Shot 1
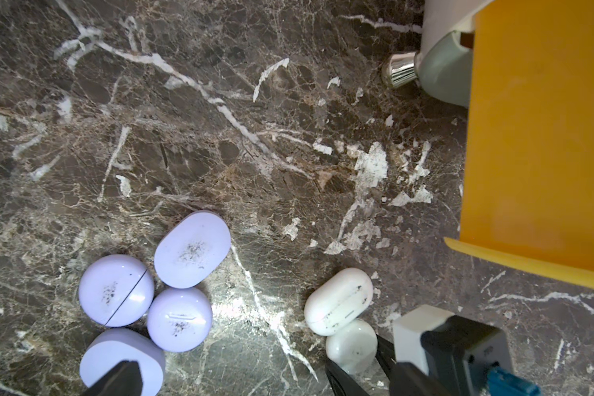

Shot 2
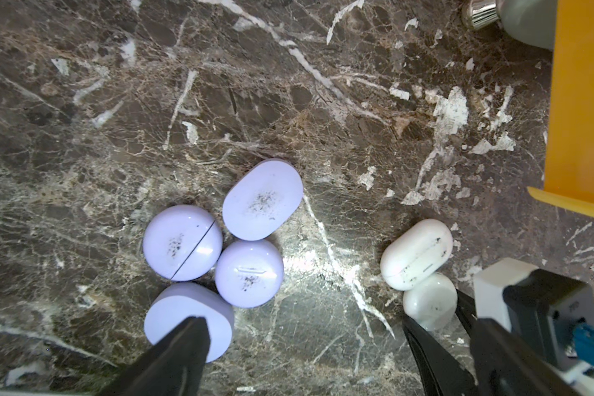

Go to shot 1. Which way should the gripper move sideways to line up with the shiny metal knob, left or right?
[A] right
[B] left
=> A
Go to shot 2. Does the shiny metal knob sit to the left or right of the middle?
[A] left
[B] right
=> B
